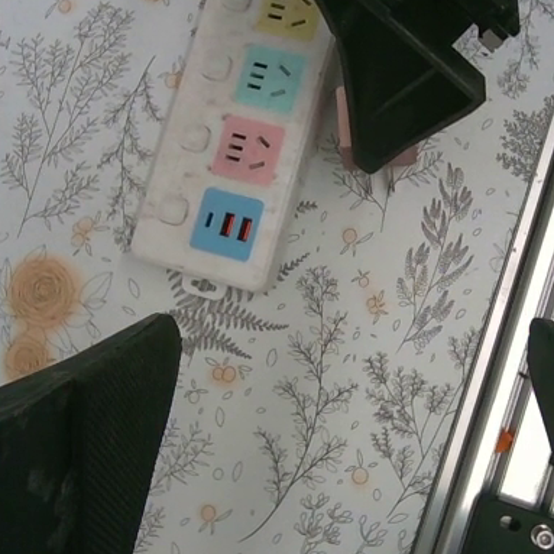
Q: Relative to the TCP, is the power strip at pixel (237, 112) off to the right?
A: No
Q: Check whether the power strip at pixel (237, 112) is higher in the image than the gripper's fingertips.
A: Yes.
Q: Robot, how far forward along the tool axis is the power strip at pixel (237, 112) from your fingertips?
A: Approx. 179 millimetres.
